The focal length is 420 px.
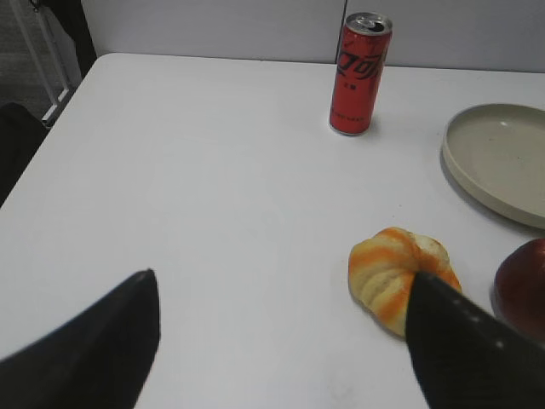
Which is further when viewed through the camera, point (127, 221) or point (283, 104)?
point (283, 104)

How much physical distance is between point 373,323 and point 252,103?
1.105ft

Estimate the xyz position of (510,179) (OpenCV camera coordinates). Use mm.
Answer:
(265, -15, 475)

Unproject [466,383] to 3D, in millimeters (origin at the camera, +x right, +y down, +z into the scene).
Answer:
(39, 39, 87)

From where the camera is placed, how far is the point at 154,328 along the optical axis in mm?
116

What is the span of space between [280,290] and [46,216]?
246mm

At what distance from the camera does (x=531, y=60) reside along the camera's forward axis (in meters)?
0.647

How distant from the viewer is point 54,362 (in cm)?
7.4

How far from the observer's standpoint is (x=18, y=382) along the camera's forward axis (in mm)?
68

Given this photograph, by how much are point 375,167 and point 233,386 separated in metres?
0.286

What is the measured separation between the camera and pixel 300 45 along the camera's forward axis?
643 millimetres

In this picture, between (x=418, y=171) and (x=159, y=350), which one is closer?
(x=159, y=350)

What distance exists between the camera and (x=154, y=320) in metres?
0.116

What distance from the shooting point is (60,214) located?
0.422 meters

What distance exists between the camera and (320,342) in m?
0.334

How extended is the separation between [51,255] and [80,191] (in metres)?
0.083

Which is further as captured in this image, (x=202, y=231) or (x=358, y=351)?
(x=202, y=231)

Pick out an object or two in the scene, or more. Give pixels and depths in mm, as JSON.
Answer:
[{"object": "croissant", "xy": [398, 277], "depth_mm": 315}, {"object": "plate", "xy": [501, 161], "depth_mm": 497}, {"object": "dark red apple-like fruit", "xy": [524, 289], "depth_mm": 312}]
